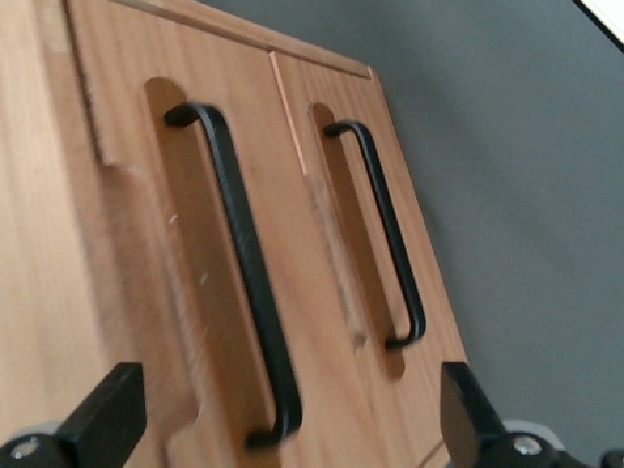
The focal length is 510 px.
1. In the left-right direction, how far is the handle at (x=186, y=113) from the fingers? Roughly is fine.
left by 6 centimeters
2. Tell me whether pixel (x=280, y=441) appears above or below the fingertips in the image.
below
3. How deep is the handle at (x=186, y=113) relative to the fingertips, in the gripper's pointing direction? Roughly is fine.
about 11 centimeters
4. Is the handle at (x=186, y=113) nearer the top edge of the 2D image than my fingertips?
yes
